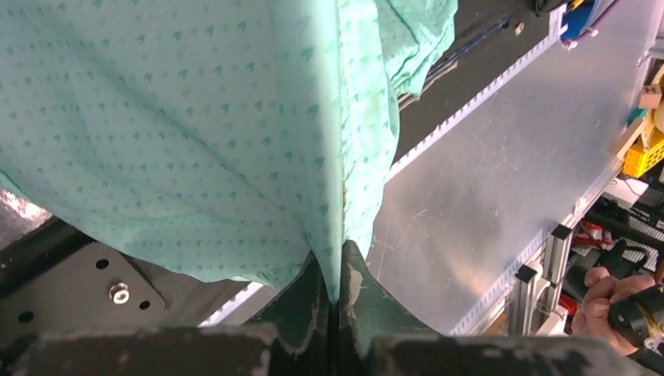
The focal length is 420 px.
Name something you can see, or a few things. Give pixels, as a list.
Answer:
- mint hem (340, 249)

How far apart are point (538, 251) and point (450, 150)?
42.1cm

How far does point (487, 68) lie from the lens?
15.22 inches

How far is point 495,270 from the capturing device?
2.018 ft

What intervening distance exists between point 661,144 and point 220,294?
94.1 cm

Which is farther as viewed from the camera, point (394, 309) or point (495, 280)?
point (495, 280)

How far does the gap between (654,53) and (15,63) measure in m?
0.851

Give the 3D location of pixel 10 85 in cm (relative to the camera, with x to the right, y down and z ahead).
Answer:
(-11.5, -3.6, 14.9)

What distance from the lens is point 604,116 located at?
2.139 ft

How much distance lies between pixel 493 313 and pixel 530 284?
3.09 inches

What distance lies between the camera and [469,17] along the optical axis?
1.123ft

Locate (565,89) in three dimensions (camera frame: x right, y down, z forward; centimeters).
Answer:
(29.8, -12.5, 52.0)

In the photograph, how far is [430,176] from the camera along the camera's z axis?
1.311 feet

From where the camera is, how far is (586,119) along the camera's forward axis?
0.607 metres

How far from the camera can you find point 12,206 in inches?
7.49

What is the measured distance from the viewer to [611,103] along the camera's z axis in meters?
0.650

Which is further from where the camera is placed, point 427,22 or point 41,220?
point 427,22

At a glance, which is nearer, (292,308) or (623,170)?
(292,308)
